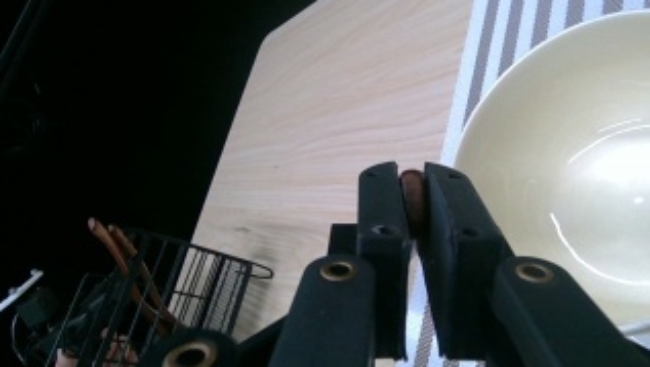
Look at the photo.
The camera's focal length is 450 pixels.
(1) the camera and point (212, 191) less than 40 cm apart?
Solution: no
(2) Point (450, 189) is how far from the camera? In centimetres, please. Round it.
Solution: ~9 cm
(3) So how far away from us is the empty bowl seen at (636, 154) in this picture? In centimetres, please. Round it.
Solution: ~19 cm
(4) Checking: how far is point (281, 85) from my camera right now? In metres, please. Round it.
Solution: ~0.63 m
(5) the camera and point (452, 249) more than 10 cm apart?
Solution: no
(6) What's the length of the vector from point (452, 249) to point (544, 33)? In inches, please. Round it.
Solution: ~10 in
